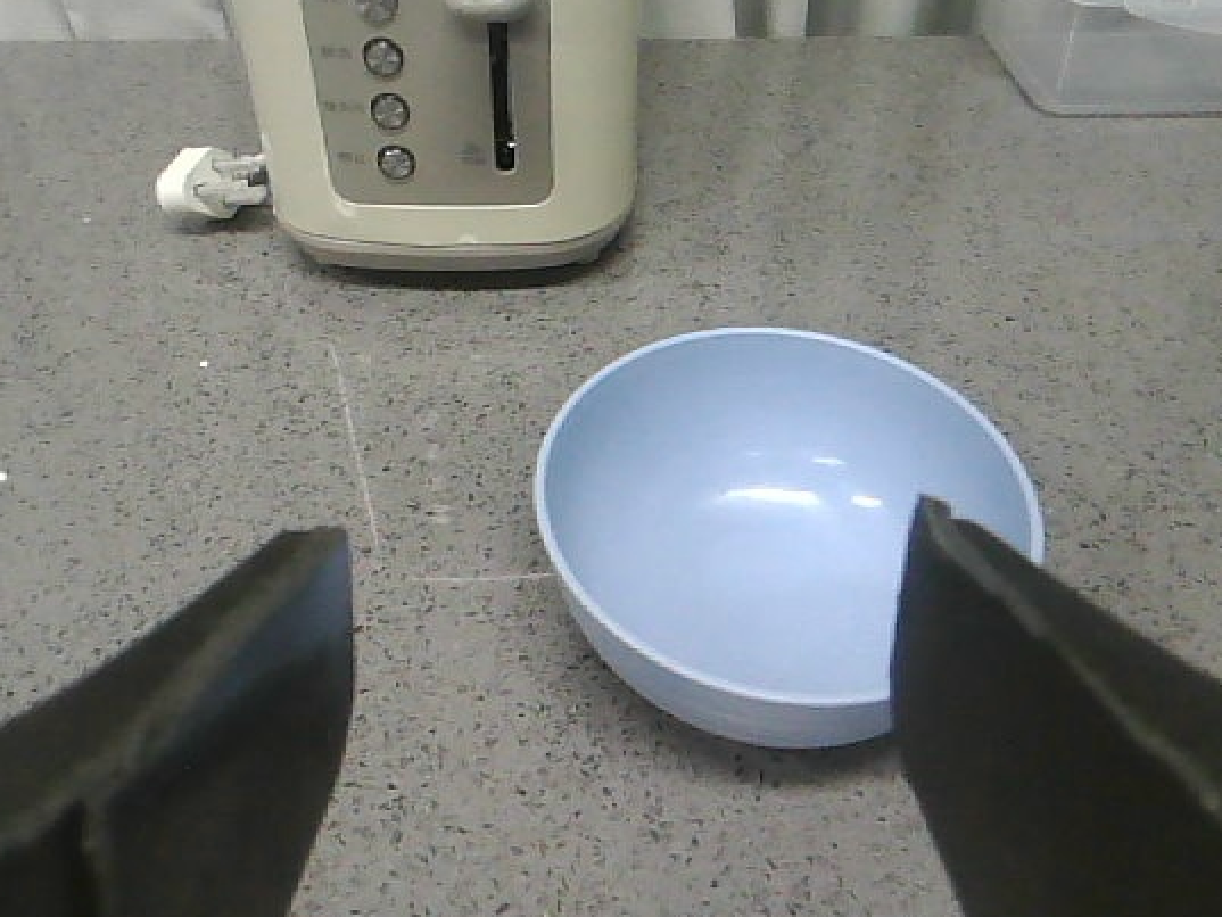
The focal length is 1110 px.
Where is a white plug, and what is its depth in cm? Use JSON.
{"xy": [212, 183], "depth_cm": 48.1}
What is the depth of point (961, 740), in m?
0.097
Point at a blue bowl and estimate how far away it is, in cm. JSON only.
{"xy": [727, 488], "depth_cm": 35.8}
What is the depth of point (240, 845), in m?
0.085
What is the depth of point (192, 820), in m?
0.077
